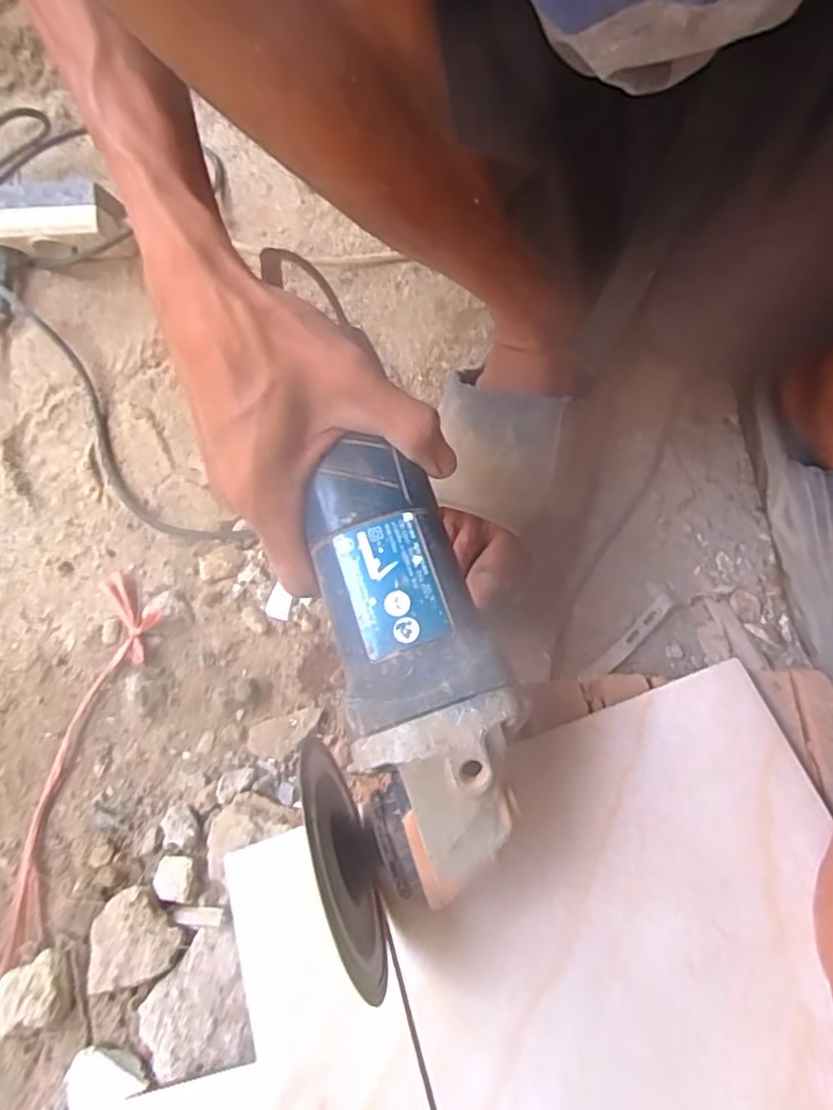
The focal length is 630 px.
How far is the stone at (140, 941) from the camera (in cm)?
36.1
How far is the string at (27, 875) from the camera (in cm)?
41.1
